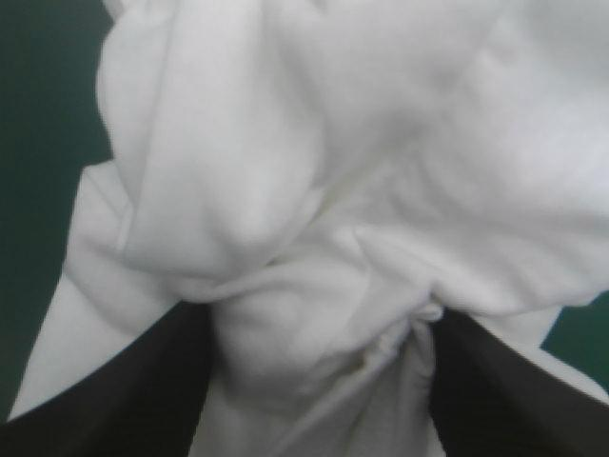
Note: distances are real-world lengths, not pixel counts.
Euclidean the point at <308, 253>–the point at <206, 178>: 2.8cm
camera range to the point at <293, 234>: 9.9cm
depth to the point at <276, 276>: 10.3cm
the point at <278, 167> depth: 9.5cm
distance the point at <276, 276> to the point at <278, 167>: 2.5cm
